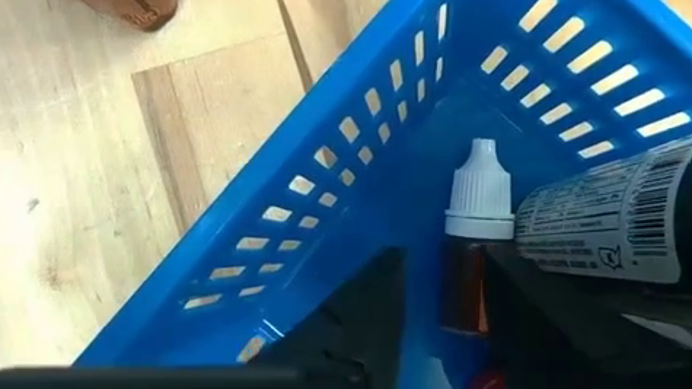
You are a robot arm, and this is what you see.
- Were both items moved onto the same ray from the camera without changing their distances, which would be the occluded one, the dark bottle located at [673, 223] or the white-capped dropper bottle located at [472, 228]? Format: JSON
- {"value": "the white-capped dropper bottle"}
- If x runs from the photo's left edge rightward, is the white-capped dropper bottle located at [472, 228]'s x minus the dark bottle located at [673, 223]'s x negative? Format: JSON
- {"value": "yes"}
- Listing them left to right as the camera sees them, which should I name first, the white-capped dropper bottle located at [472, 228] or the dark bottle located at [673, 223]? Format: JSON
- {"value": "the white-capped dropper bottle"}
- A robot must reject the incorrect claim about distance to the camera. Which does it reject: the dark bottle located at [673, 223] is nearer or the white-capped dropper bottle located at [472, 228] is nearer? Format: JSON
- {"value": "the white-capped dropper bottle is nearer"}
